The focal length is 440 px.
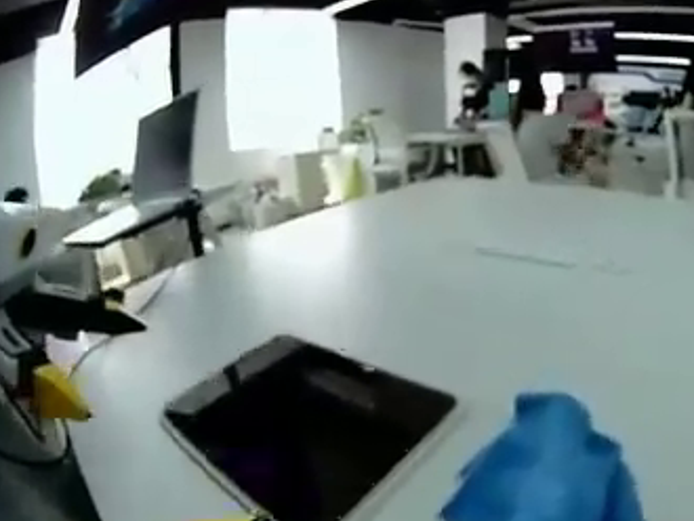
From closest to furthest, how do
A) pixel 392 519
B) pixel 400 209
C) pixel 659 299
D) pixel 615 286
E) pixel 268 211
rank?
pixel 392 519 < pixel 659 299 < pixel 615 286 < pixel 400 209 < pixel 268 211

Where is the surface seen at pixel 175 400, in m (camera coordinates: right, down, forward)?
(-0.171, 0.119, 0.386)

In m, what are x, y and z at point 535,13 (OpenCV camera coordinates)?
(2.286, -3.630, 5.229)

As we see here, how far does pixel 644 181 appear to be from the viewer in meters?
2.243

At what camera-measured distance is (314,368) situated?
39.0 cm

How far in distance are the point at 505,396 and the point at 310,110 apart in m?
5.740

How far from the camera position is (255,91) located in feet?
17.208

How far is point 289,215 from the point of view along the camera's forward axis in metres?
5.069

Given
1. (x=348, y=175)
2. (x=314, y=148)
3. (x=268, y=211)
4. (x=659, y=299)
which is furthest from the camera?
(x=314, y=148)

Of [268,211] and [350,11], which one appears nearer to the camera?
[268,211]

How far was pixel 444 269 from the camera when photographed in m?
0.584

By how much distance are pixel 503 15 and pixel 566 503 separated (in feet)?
22.444

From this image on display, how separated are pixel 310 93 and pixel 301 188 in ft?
5.104

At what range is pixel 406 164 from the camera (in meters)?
3.805

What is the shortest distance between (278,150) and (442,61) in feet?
10.212

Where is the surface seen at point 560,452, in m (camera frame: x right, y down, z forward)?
(0.114, 0.107, 0.208)

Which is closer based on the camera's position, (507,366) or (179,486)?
(179,486)

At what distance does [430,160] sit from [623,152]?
1.860 metres

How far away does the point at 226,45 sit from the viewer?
16.200ft

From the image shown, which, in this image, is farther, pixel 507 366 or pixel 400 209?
pixel 400 209

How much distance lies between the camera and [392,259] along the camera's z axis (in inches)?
25.92

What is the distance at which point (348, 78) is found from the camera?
19.136ft

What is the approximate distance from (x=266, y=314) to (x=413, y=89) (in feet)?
21.192
